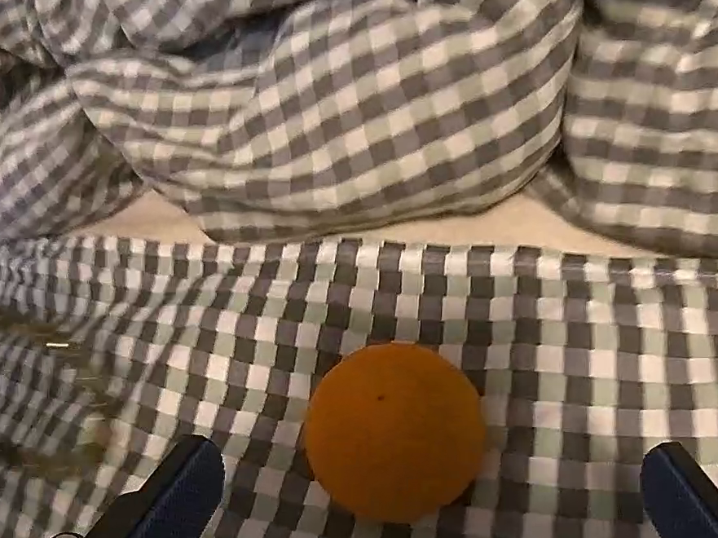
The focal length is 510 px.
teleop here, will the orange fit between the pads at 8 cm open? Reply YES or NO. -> YES
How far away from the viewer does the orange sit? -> approx. 13.3 cm
